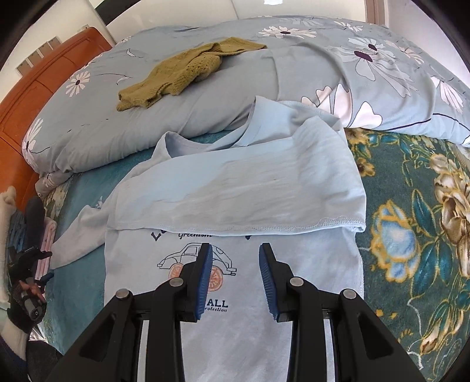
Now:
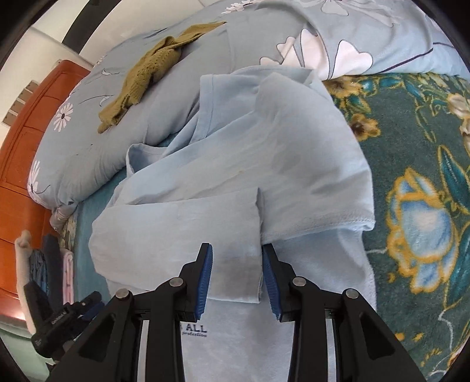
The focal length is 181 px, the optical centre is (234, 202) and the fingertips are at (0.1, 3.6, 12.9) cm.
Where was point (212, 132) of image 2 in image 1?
[255, 144]
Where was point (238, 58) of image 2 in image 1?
[283, 89]
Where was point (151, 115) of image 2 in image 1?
[195, 111]
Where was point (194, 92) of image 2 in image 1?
[242, 105]
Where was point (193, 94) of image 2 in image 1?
[241, 107]
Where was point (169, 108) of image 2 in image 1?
[216, 111]
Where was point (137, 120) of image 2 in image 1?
[178, 111]
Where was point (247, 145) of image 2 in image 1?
[282, 161]
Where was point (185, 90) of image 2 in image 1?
[233, 100]
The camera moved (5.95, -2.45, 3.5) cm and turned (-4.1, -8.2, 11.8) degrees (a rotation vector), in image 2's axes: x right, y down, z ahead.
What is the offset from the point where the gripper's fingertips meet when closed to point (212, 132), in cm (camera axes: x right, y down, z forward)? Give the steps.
Match in image 1: (255, 144)
Lens distortion: small
Without the rotation = (255, 144) rotated by (4.1, 8.2, -11.8) degrees = (268, 122)
Parallax in x = 268 - 212 = 56 px
Pixels from centre = 268 - 234 = 34 px
Depth = (focal length * move right - pixels from centre * move ahead) / parallax = (181 * 5.95 - 34 * 3.5) / 56 = (1076.95 - 119) / 56 = 957.95 / 56 = 17.1 cm
Right of the camera ~ -2.2 cm
Down from the camera ~ -7.0 cm
From the fingertips = (right, down, depth) - fingertips = (-2.2, -7.0, 17.1) - (0.1, 3.6, 12.9) = (-2.3, -10.6, 4.2) cm
Between the fingers? no
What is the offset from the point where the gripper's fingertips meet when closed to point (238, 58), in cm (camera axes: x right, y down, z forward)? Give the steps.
Match in image 1: (283, 89)
Lens distortion: too large to triangulate
Depth ~ 15.8 cm
Right of the camera ~ 0.4 cm
Down from the camera ~ -16.3 cm
From the fingertips = (right, down, depth) - fingertips = (0.4, -16.3, 15.8) - (0.1, 3.6, 12.9) = (0.3, -19.9, 2.9) cm
Between the fingers? no
